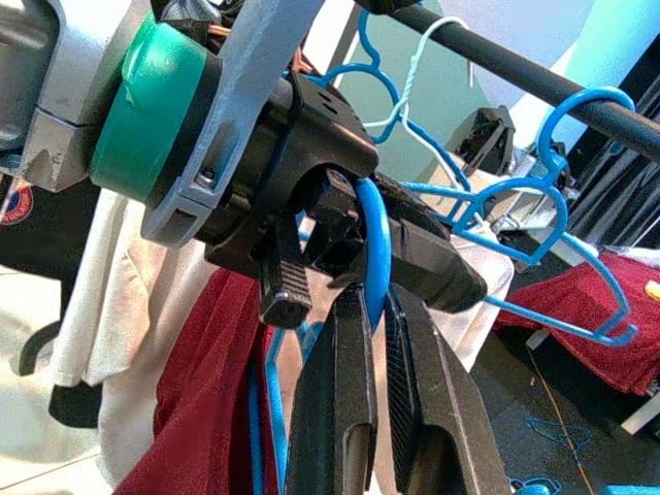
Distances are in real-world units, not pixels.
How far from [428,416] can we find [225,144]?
77 millimetres

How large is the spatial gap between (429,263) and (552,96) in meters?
0.21

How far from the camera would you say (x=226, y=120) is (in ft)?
0.33

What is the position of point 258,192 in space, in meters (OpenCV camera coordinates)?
(-0.022, -0.015, 0.122)

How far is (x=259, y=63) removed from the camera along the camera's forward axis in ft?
0.31

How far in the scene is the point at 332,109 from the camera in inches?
5.03

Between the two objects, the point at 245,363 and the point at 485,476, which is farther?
the point at 245,363

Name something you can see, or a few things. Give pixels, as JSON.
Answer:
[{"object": "blue hanger", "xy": [374, 242]}]

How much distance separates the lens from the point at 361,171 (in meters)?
0.13

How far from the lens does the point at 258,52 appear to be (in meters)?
0.09

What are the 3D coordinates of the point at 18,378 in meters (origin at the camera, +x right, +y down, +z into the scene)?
(-0.645, 0.282, 0.849)

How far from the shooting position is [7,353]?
0.86m

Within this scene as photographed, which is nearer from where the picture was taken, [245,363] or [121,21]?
[121,21]

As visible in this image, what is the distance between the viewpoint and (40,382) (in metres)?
0.86

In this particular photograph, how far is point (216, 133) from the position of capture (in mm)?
101

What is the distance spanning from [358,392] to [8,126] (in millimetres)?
100

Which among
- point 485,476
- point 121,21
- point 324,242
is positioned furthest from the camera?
point 324,242

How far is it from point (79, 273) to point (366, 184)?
40.2 centimetres
